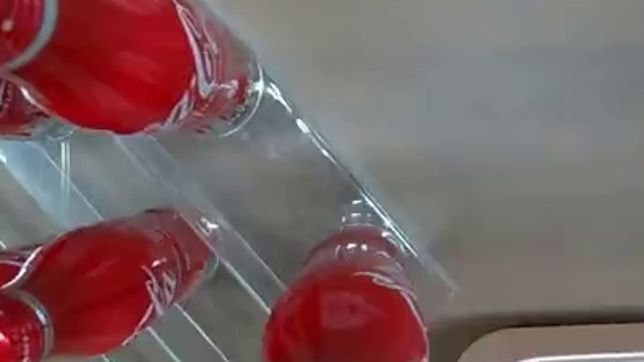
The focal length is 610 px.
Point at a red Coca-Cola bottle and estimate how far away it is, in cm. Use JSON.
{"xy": [94, 285], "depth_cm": 22.5}
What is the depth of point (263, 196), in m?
0.441
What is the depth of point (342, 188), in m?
0.441
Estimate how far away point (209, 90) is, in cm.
21.5
